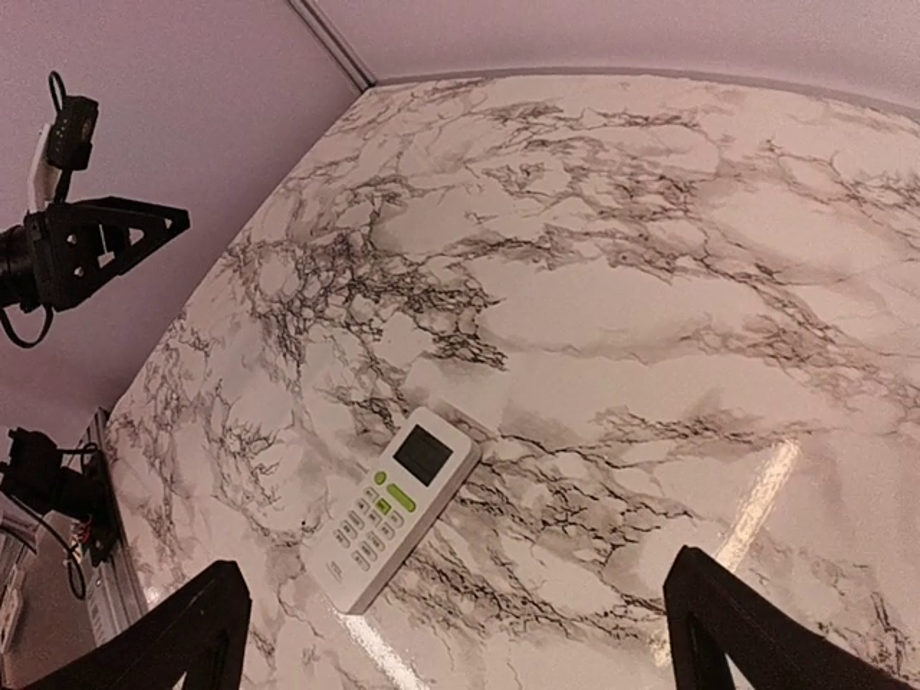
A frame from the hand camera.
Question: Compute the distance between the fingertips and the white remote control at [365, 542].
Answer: 8.3 inches

